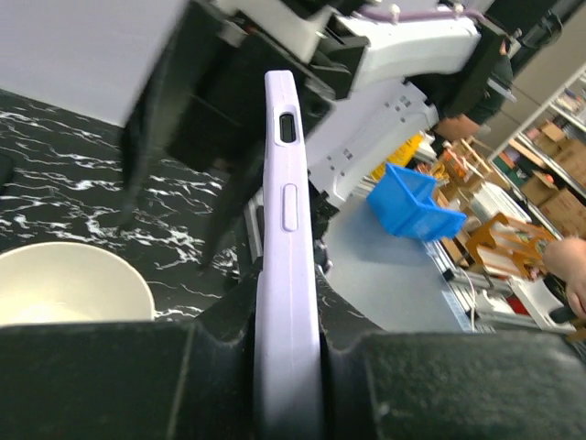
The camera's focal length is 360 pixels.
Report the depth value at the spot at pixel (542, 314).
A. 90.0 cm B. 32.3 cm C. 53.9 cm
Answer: A.
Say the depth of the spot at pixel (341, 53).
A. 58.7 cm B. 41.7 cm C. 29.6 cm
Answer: C.
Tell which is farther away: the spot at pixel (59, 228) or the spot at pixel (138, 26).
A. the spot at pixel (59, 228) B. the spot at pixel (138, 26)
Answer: B.
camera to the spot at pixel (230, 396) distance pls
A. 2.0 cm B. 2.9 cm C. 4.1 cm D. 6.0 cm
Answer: D.
